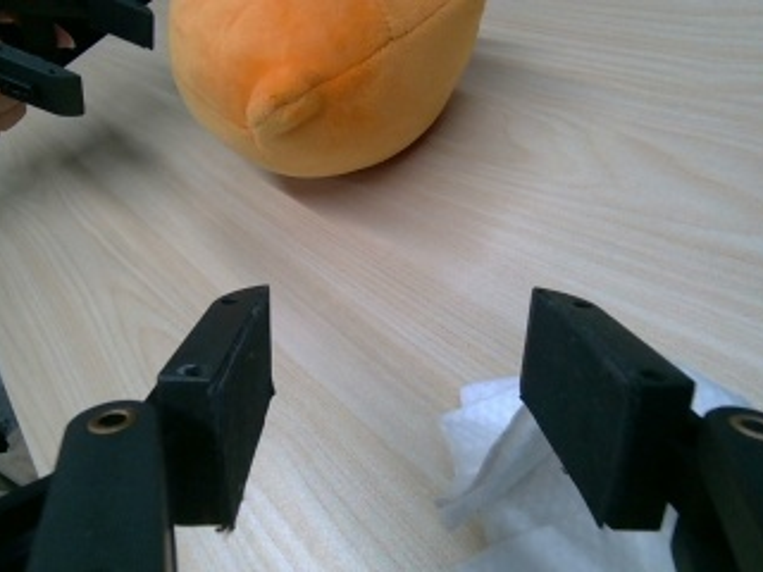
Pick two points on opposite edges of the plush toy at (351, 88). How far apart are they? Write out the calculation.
Real span: about 11.4 cm
Opposite edges: (180, 88), (454, 88)
Apparent span = 454 - 180 = 274 px
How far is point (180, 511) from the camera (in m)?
0.073
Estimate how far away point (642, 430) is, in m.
0.068
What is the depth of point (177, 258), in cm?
26.0
